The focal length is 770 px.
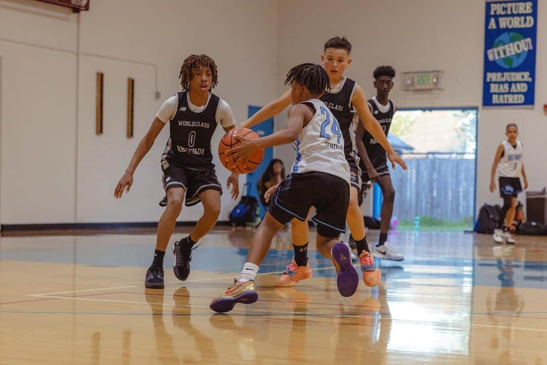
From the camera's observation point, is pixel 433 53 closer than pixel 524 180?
No

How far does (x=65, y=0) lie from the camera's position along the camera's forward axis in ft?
39.6

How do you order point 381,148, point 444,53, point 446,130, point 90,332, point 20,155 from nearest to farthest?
point 90,332 → point 381,148 → point 20,155 → point 444,53 → point 446,130

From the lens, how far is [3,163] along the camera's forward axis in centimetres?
1159

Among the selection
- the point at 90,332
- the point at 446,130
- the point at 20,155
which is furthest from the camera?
the point at 446,130

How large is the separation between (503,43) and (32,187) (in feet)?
30.0

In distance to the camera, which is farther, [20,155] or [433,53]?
[433,53]

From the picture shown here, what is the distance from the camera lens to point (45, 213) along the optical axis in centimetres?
1220

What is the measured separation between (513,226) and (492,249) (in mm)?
4549

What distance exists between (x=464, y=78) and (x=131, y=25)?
6565 millimetres

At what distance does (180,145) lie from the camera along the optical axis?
499 cm

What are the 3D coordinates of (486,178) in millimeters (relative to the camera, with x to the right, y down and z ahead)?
(4217, -85, 15141)

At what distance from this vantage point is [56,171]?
1236cm

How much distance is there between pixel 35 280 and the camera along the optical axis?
496 cm

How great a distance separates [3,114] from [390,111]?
673 centimetres

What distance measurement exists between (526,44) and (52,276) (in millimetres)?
11871

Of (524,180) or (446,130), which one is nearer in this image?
(524,180)

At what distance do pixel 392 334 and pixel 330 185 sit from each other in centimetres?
92

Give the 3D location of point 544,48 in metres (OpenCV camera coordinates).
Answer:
(5.17, -2.55, 14.62)

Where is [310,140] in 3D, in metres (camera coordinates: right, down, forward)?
(0.18, -0.21, 3.83)

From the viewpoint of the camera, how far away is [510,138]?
11367 mm

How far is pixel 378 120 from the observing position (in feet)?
23.4

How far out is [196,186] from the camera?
4945mm
